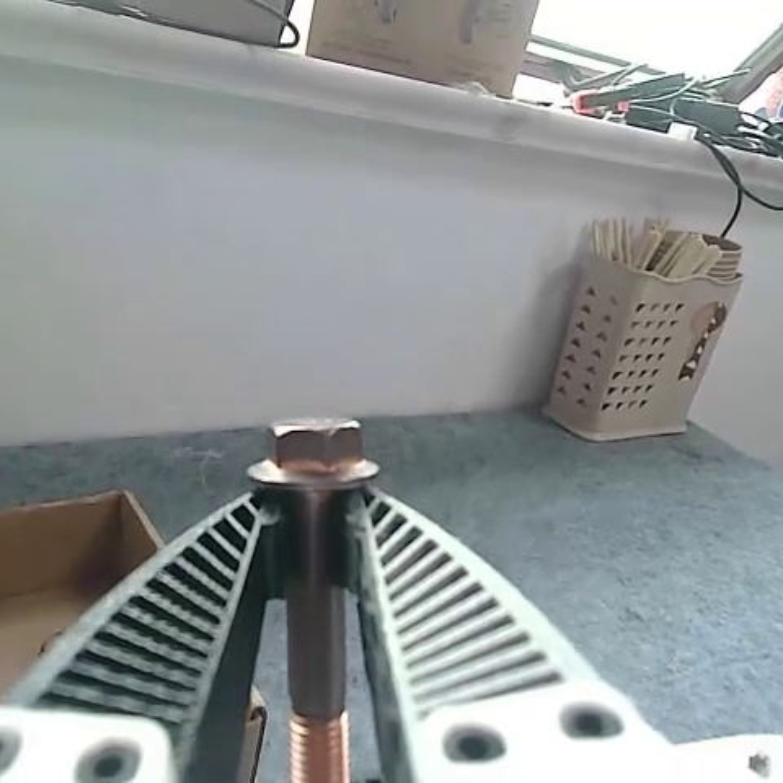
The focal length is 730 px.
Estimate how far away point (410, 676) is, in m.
0.082
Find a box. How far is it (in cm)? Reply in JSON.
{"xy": [446, 41], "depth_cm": 50.1}
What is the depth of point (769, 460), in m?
0.937
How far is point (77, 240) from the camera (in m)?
0.440
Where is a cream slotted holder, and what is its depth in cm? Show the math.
Location: (645, 330)
Endpoints: (617, 438), (661, 278)
Size in the image = √((661 − 617)² + (438 − 278)²) = 166 px
True size ≈ 15.4 cm
Depth = focal length × true size ÷ size in the image = 730 × 15.4 ÷ 166 = 67.7 cm
